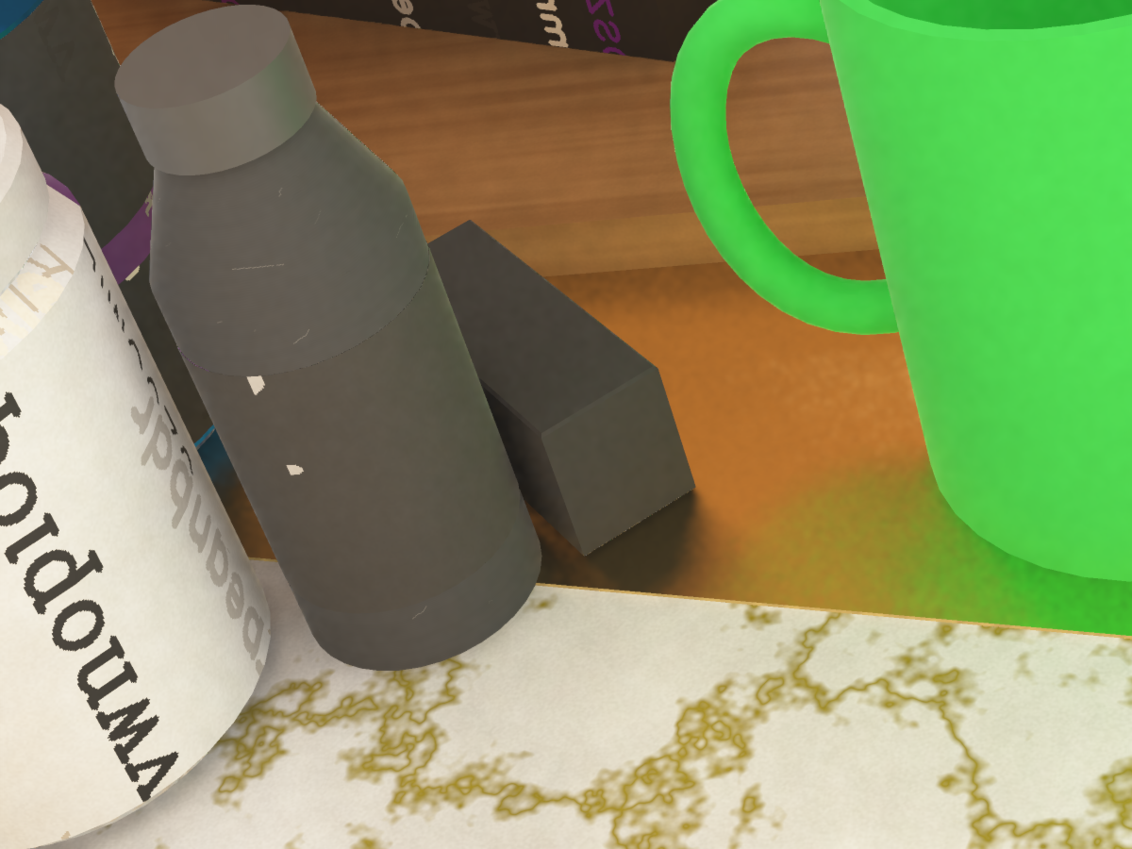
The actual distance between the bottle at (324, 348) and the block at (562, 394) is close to 2.3 inches.
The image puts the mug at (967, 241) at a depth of 15.3 inches.
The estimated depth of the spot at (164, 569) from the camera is 16.9 inches.
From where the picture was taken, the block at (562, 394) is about 17.9 inches away.
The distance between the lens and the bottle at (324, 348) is 16.2 inches.
